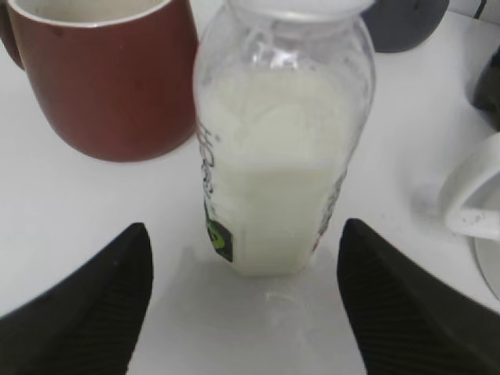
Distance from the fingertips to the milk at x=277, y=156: 3 cm.
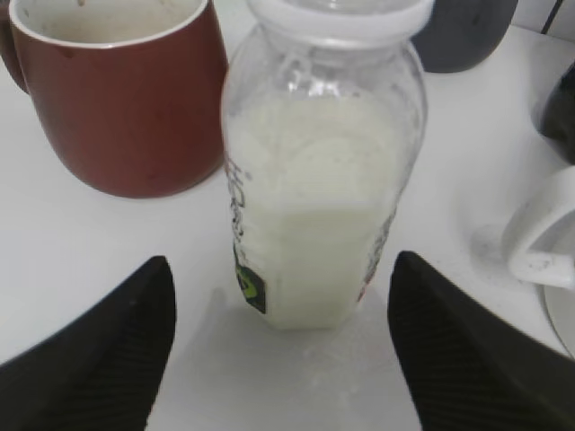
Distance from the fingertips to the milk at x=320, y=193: 3 cm.
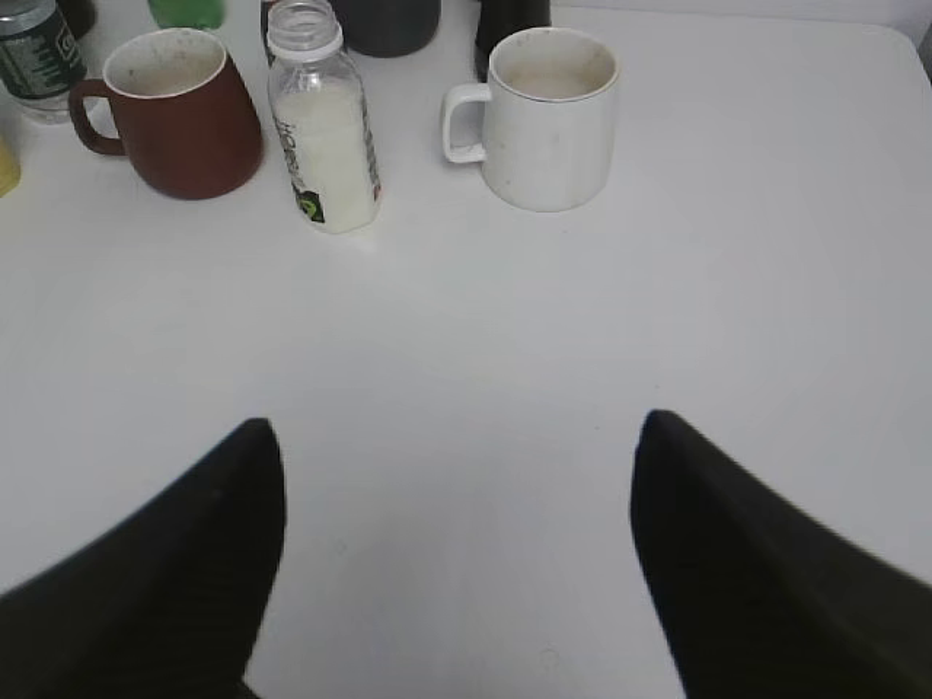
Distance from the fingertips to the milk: 32 cm.
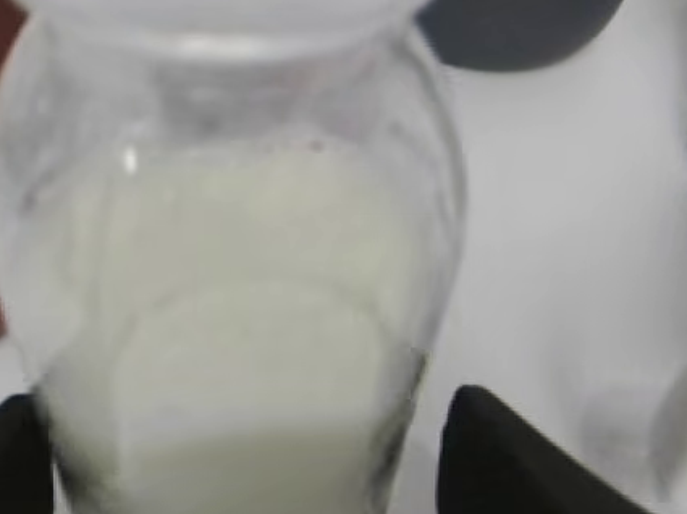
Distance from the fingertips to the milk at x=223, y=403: 4 cm.
